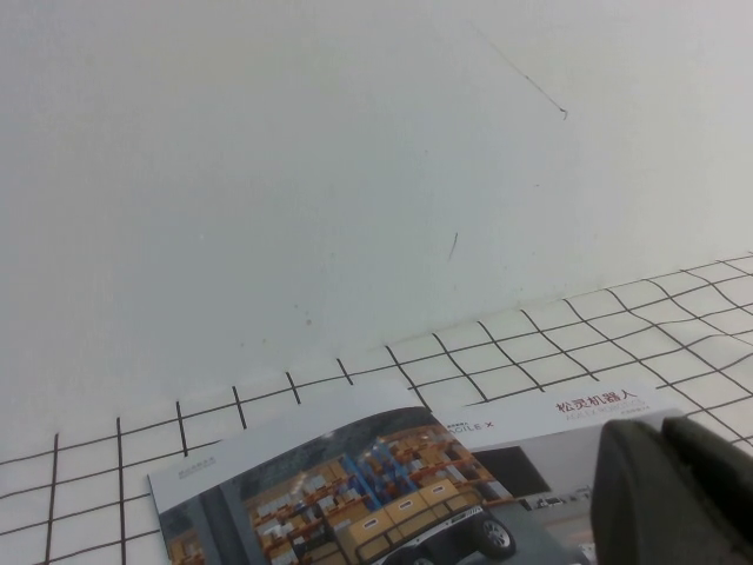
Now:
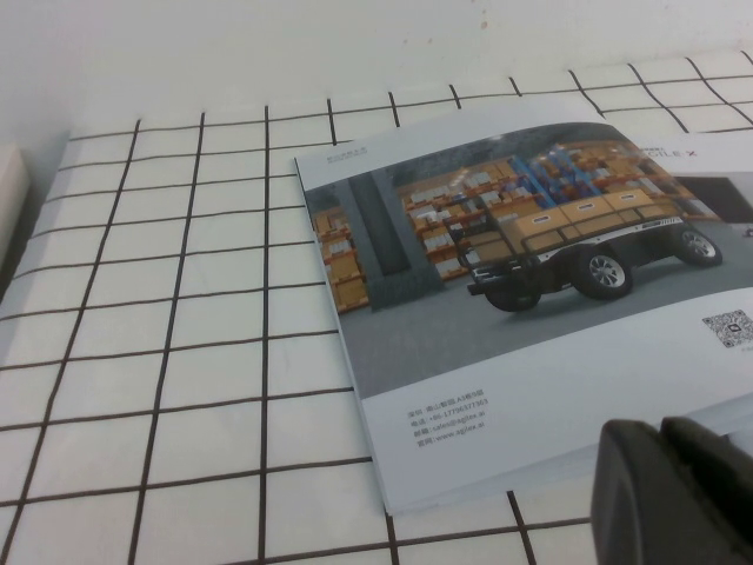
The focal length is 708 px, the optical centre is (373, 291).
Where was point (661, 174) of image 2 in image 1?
[464, 457]
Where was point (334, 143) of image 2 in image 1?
[185, 451]
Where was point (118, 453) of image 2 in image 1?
out of view
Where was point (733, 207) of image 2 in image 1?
[525, 479]
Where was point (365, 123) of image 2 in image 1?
[212, 425]
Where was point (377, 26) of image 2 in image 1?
[215, 337]
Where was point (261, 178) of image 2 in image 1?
[116, 503]
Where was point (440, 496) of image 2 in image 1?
out of view
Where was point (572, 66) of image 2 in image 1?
[388, 341]
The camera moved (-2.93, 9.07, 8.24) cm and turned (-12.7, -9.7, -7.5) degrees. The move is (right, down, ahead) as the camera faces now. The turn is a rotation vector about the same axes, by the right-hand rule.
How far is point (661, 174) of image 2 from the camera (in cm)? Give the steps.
Match in image 1: (464, 457)
Lens distortion: small
Without the rotation = (464, 457) rotated by (12.7, 9.7, 7.5) degrees = (573, 318)
Parallax in y = 318 - 174 = 144 px
Pixels from centre = 318 - 291 = 27 px
Depth = (focal length · move down - pixels from centre · move ahead) / parallax = (708 · 9.07 - 27 · 8.24) / 144 = (6421.56 - 222.48) / 144 = 6199.08 / 144 = 43.0 cm
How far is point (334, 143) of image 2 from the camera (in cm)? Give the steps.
Match in image 1: (185, 451)
Lens distortion: small
Without the rotation = (185, 451) rotated by (12.7, 9.7, 7.5) degrees = (304, 272)
Parallax in y = 272 - 143 = 129 px
Pixels from centre = 272 - 291 = -19 px
Depth = (focal length · move down - pixels from centre · move ahead) / parallax = (708 · 9.07 - (-19) · 8.24) / 129 = (6421.56 - (-156.56)) / 129 = 6578.12 / 129 = 51.0 cm
